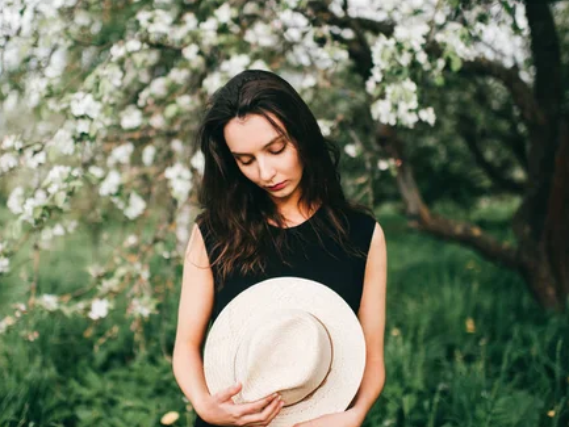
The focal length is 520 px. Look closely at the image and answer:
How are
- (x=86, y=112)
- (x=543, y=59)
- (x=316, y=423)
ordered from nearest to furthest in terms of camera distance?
(x=316, y=423) → (x=86, y=112) → (x=543, y=59)

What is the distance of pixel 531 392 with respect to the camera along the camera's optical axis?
3.06 metres

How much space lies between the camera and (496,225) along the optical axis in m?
9.07

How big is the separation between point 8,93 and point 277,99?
267cm

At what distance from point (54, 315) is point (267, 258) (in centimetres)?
235

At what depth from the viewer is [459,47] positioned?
2434 millimetres

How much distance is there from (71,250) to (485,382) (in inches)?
249

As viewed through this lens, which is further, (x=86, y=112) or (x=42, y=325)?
(x=42, y=325)

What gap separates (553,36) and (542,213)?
122 cm

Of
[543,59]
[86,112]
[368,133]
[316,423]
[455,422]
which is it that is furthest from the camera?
[368,133]

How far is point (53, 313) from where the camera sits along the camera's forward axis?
3.01 metres

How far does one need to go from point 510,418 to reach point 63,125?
8.60ft

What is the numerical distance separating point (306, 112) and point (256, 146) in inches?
8.9

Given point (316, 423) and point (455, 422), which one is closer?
point (316, 423)

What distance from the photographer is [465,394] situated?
9.35ft

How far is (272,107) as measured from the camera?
148 centimetres

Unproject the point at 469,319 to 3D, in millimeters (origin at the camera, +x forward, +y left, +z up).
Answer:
(3803, -1296, -748)

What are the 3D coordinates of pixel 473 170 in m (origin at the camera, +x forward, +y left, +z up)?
(8.92, -3.11, 0.72)

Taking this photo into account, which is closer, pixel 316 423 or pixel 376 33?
pixel 316 423

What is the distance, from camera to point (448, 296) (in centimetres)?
433

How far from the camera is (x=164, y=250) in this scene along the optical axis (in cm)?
362

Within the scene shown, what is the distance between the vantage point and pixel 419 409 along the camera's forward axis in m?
3.01

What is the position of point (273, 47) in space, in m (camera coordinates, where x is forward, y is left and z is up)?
(3.58, 0.07, 1.13)
